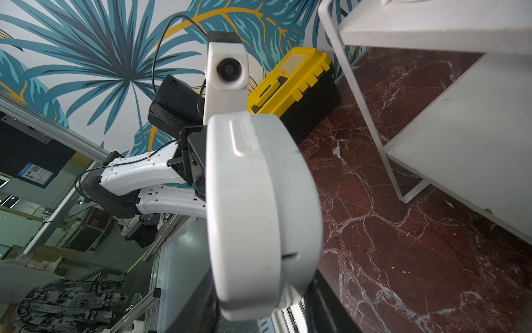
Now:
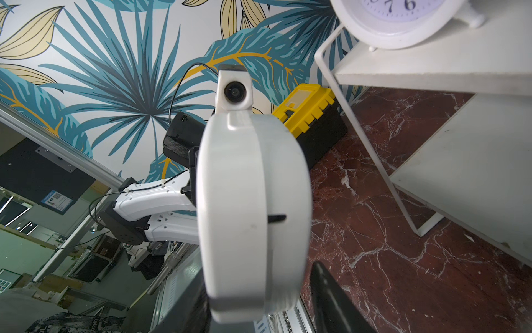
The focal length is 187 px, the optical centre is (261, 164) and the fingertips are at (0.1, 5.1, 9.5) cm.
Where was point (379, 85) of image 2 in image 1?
[390, 45]
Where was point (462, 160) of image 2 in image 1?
[457, 130]
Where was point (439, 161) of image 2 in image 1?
[434, 132]
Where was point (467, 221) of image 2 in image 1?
[455, 190]
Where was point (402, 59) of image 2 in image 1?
[418, 14]
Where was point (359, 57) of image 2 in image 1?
[369, 11]
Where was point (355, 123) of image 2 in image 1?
[356, 88]
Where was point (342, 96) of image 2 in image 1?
[344, 58]
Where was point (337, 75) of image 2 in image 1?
[342, 34]
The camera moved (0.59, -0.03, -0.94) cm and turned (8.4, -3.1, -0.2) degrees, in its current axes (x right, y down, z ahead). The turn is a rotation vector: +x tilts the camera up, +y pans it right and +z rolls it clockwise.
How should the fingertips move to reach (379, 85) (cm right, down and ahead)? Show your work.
In image 1: (390, 45)
Lens distortion: small, but non-square pixels can throw off triangulation
Depth by eye ≈ 14.0 cm
Right of the camera ≈ 8.8 cm
Down from the camera ≈ -5.5 cm
Offset = (right, down, depth) - fingertips = (8.8, -5.5, 14.0) - (0.1, 5.1, 9.5) = (8.7, -10.6, 4.5) cm
Between the fingers? no
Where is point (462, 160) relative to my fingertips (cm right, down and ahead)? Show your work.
In image 1: (457, 130)
Lens distortion: small
Corrected for the turn = (457, 130) rotated by (-8.4, 3.1, 0.2) degrees = (476, 157)
Shift in x = 476 - 462 = 14 px
Pixels from centre = 476 - 261 = 215 px
Depth = (focal length * move right - pixels from centre * move ahead) / shift = (187 * 0.59 - 215 * (-0.94)) / 14 = (110.33 - (-202.1)) / 14 = 312.43 / 14 = 22.3 cm
Right of the camera ≈ 24.1 cm
Down from the camera ≈ -0.4 cm
Offset = (right, down, depth) - fingertips = (24.1, -0.4, 22.3) - (0.1, 5.1, 9.5) = (24.0, -5.5, 12.8) cm
Between the fingers? no
